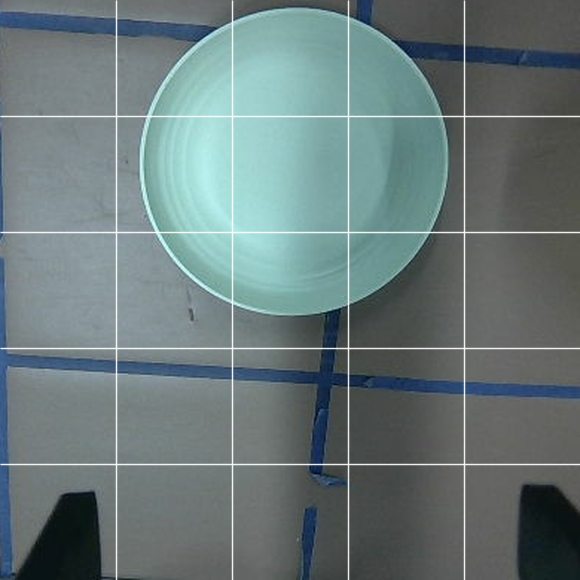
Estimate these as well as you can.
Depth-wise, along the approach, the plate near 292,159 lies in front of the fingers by 32 cm.
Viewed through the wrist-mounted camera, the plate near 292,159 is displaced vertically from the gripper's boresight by 9 cm up.
